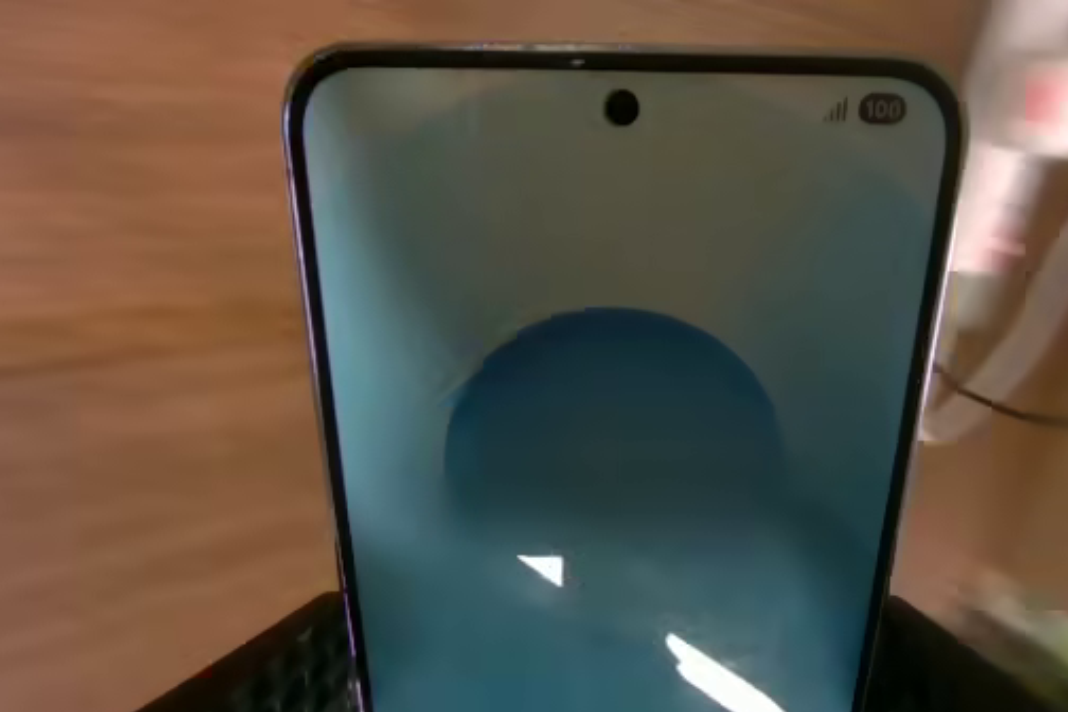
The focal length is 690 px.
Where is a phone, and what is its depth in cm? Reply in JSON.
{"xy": [626, 232], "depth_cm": 7.5}
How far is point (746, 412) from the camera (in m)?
0.081
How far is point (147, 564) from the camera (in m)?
0.202
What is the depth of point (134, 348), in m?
0.177
